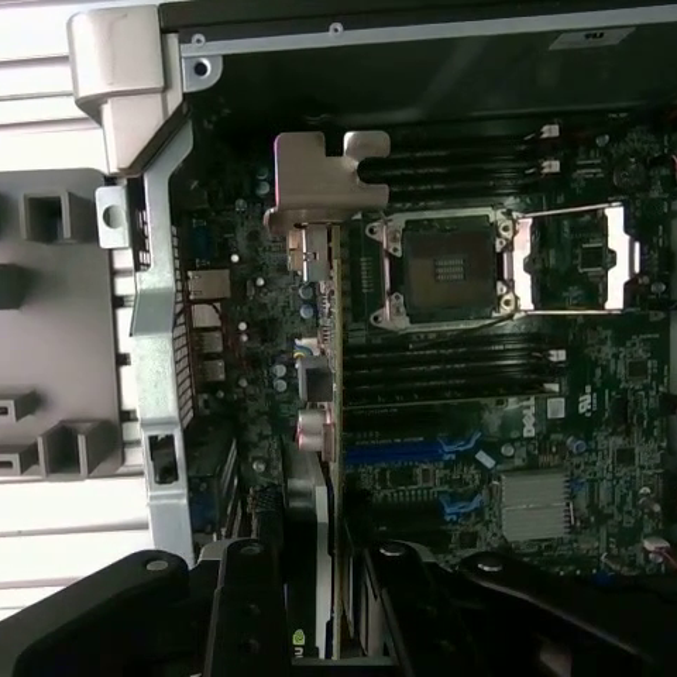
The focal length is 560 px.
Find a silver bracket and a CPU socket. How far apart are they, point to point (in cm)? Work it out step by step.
Silver bracket: pixel (319, 189), depth ~ 12.9 cm
CPU socket: pixel (444, 254), depth ~ 35.0 cm
Offset across the image ~ 9.8 cm
Depth offset = 35.0 - 12.9 = 22.1 cm
Distance = sqrt(offset across the image**2 + depth offset**2) = sqrt(9.8**2 + 22.1**2) = 24.2 cm
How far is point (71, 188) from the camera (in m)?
0.364
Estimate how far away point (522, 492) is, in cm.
35.8
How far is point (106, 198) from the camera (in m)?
0.220
